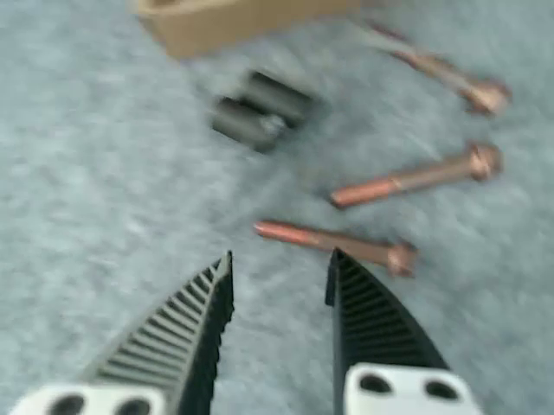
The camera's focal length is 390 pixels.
Question: Measure the surface at (341, 185) to the surface at (53, 35), straight line. [inches] Digits only.
Answer: 6.7

Question: Checking: how far is the surface at (177, 196) from my camera right now, in inches? Digits only.
Answer: 7.7

Question: In the actual world, the surface at (396, 211) is how far from the surface at (177, 196), in inches? Digits only.
Answer: 4.2

Question: Between the surface at (420, 128) and the surface at (53, 35), which is further from where the shot was taken?
Answer: surface at (53, 35)

Question: Does the surface at (305, 207) lie beyond 3 inches of the camera?
Answer: Yes

